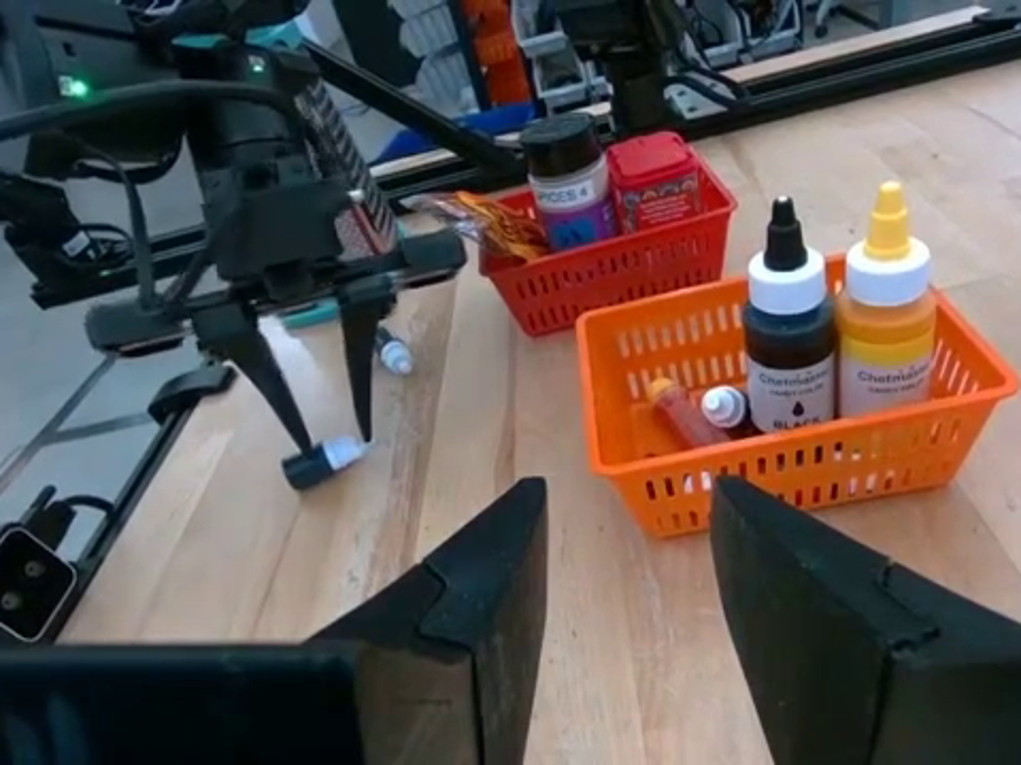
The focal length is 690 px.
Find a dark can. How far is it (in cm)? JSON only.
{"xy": [562, 179], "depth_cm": 39.4}
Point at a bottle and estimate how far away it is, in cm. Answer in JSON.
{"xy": [317, 455], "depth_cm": 36.6}
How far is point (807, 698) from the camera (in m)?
0.074
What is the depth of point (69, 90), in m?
0.279
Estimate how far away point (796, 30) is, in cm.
211.4
